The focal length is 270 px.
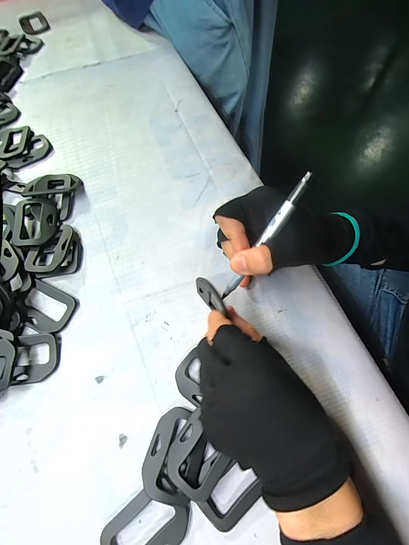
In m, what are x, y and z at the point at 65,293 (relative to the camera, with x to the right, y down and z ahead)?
(-0.138, 0.021, 0.268)

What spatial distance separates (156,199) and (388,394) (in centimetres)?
29.3

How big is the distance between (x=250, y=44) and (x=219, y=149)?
229mm

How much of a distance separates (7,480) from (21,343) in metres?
0.105

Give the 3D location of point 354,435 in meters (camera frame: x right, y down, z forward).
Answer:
(0.119, 0.130, 0.213)

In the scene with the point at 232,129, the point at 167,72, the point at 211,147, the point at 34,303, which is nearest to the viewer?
the point at 34,303

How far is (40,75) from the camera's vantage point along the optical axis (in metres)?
0.405

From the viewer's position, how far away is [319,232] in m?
0.227

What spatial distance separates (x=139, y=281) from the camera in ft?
0.880

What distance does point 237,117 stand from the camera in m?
0.536

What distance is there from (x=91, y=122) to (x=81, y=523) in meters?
0.425

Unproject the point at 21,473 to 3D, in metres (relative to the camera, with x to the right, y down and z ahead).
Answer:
(-0.143, 0.158, 0.212)

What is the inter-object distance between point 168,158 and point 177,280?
0.534ft

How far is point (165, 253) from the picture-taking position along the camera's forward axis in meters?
0.279

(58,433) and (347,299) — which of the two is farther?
(347,299)

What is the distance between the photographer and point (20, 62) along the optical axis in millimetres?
417

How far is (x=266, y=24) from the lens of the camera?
480 millimetres

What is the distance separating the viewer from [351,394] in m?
0.225

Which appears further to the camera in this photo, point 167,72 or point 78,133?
point 167,72

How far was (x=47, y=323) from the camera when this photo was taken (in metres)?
0.257

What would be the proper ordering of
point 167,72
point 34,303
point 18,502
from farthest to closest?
point 167,72
point 34,303
point 18,502

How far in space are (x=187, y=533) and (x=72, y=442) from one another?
0.109 m

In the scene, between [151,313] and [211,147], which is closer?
[151,313]
